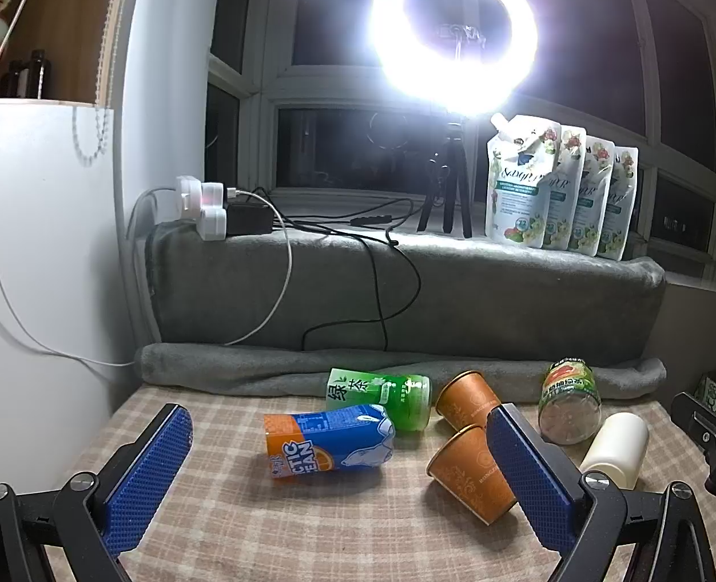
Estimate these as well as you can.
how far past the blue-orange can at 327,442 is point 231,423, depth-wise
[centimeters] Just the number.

7.7

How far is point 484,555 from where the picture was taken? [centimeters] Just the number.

22.6

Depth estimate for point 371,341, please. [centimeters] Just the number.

46.1

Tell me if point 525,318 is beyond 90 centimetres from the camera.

No

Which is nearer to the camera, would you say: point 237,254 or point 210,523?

point 210,523

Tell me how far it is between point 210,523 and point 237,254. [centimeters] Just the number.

31.4

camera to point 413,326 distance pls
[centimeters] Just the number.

45.4

